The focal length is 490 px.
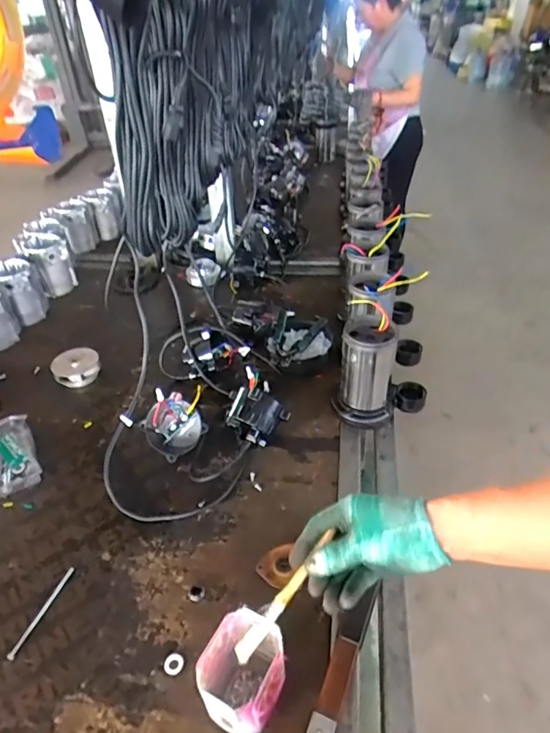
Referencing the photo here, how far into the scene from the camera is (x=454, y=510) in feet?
1.53

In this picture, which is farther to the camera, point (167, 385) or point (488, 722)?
point (488, 722)

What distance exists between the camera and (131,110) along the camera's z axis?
62.1 centimetres

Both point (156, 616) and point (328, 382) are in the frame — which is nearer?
point (156, 616)

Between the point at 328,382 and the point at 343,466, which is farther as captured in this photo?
the point at 328,382

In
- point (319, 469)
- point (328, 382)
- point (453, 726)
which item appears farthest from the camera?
point (453, 726)

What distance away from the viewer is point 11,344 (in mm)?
1145

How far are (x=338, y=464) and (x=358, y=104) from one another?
1.91m

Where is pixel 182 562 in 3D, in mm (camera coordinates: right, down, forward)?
(-133, 282, 702)

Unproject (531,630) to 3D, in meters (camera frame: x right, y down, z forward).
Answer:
(0.672, 0.693, 1.279)

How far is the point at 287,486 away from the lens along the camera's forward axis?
800 millimetres

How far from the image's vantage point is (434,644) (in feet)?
4.18

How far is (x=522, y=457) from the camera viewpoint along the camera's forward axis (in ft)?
6.28

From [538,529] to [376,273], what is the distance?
0.63 m

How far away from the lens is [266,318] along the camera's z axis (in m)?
1.12

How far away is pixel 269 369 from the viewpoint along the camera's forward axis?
102.2 centimetres

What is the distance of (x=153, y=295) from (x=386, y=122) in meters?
1.70

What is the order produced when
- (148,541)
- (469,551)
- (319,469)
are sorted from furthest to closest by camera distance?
(319,469) > (148,541) > (469,551)

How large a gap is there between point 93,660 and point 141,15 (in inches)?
30.32

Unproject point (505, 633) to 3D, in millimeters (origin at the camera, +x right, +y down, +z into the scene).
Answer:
(606, 700, 1281)

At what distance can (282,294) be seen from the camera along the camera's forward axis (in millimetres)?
1264

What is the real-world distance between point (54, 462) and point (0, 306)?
43.3cm

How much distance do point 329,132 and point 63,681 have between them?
220.6 centimetres
